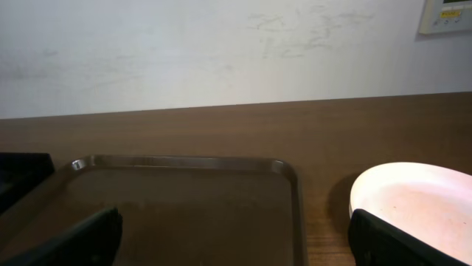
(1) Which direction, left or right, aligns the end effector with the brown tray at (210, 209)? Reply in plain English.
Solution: From what I can see, left.
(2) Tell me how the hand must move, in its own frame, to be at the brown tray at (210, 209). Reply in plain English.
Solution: Move 1.3 inches left, 6.3 inches down and 7.1 inches forward.
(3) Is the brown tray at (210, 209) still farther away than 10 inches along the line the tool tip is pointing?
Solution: No
